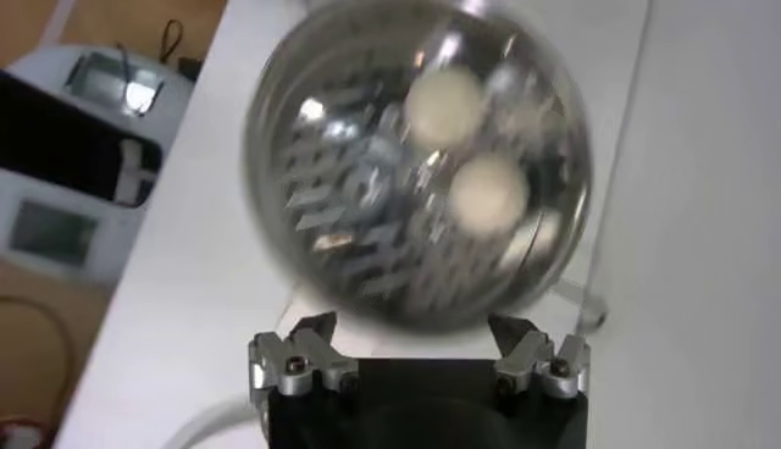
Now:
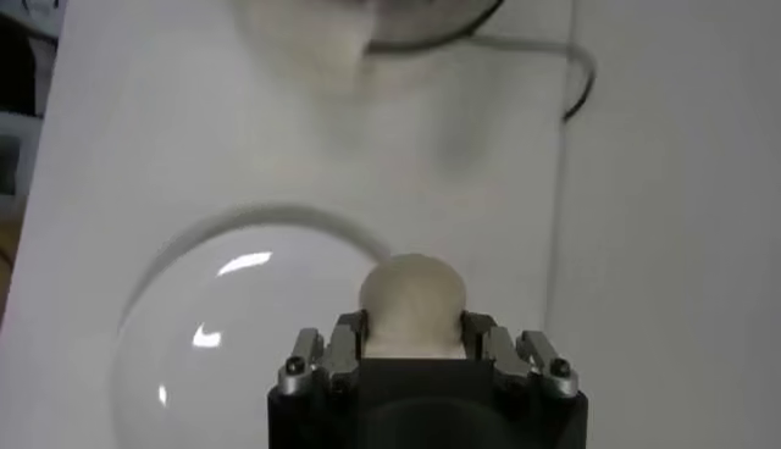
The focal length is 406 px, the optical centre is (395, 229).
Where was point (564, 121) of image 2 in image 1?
hidden
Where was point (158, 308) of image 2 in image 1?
out of view
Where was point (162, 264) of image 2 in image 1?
out of view
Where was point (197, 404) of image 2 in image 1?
out of view
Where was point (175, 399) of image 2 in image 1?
out of view
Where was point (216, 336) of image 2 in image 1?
out of view
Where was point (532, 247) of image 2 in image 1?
out of view
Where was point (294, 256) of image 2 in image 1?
out of view
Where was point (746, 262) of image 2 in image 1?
out of view
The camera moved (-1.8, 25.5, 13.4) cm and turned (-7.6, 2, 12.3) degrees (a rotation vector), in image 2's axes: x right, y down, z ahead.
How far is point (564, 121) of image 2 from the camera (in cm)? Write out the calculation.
In image 1: hidden, so can't triangulate
Depth by eye ≈ 44.4 cm
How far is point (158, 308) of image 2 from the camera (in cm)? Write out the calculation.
In image 1: out of view, so can't triangulate
Depth by eye ≈ 35.5 cm
